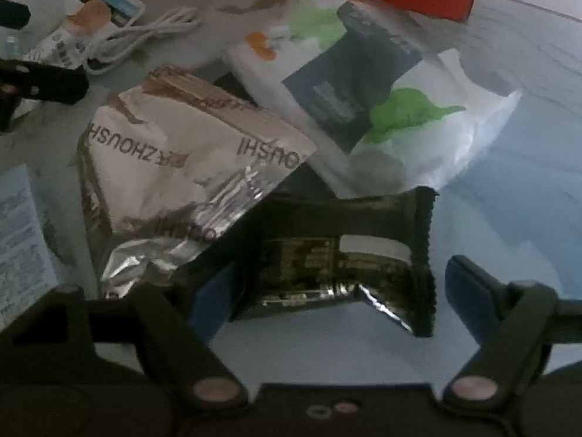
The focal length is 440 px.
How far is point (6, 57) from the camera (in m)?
0.23
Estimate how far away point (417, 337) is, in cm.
13.7
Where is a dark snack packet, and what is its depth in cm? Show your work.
Position in the image: (339, 251)
Edge pixels: (259, 244), (428, 262)
Size in the image = √((428 − 259)² + (262 − 244)²) = 170 px
Physical size ≈ 5.7 cm
Distance = focal length × physical size / size in the image = 440 × 5.7 / 170 = 14.8 cm
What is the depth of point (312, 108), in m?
0.18
